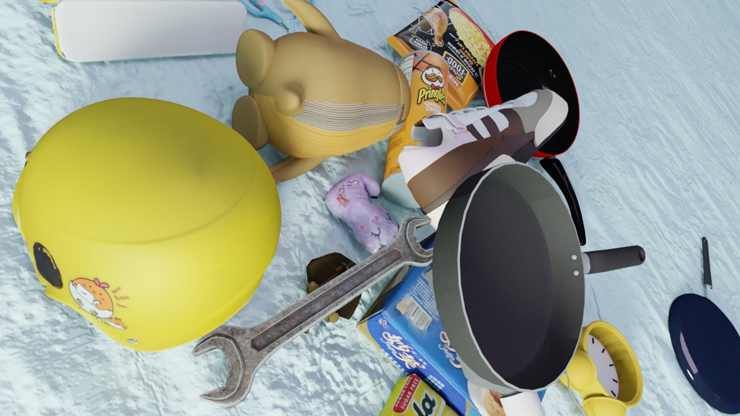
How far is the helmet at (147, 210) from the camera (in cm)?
45.6
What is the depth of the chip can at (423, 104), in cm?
71.0
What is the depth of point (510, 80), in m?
0.823
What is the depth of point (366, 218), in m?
0.611
